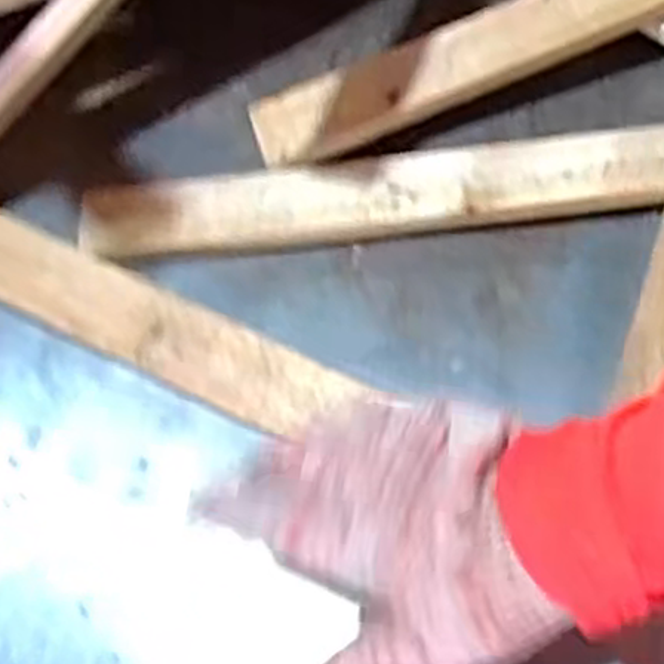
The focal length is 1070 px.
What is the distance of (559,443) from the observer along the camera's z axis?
40.9cm

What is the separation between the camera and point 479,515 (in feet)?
1.298

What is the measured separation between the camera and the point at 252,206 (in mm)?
573

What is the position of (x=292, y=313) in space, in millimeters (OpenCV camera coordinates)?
(-19, -10, 567)

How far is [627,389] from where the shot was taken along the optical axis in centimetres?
50.9

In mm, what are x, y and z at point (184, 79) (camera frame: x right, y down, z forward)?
(-88, -155, 671)

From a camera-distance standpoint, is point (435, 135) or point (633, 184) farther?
point (435, 135)

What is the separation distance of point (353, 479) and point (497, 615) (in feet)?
0.249

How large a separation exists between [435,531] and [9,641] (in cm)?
23.9

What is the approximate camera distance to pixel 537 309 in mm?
554

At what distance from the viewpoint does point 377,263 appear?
574mm

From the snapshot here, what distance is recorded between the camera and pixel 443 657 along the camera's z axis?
40.9 centimetres

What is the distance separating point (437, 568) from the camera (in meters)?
0.393

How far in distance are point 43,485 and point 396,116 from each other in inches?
10.04

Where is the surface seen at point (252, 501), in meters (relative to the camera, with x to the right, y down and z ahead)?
(-0.029, 0.066, 0.439)

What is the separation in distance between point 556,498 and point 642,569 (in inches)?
1.57

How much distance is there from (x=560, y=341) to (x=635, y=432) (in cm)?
15.8

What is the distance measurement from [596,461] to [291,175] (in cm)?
25.5

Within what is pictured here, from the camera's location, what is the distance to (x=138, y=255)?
0.582m
